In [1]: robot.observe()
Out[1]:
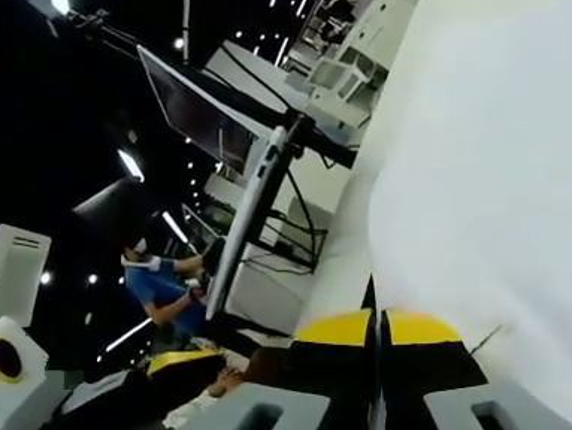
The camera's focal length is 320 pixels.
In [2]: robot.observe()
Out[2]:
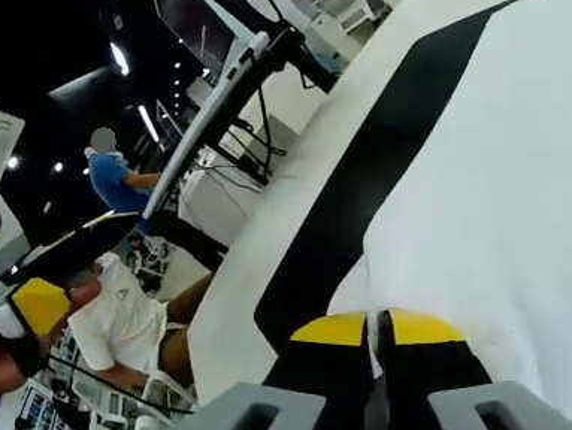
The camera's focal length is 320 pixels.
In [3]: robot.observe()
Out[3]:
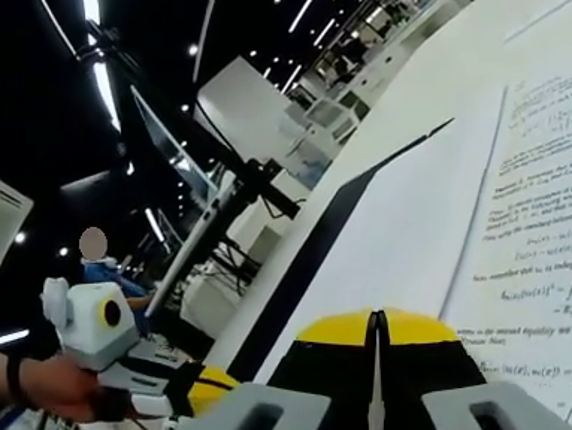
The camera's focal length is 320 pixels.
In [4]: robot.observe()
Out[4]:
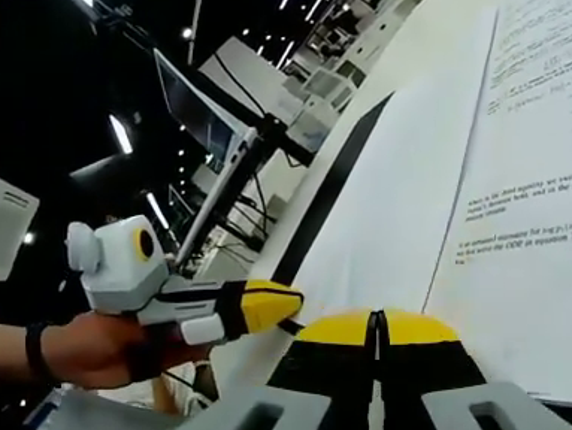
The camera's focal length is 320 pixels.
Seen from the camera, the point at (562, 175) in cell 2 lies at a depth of 7.9 cm.
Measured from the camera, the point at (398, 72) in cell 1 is 50.3 cm away.
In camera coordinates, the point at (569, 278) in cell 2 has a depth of 6.3 cm.
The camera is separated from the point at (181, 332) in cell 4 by 22.2 cm.
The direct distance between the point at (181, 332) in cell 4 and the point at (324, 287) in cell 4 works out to 11.6 cm.
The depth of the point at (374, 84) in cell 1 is 295.3 cm.
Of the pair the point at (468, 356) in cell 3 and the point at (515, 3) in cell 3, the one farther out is the point at (515, 3) in cell 3.
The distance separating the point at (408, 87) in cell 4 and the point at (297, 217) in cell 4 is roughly 23.2 cm.
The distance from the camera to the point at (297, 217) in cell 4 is 45.1 cm.
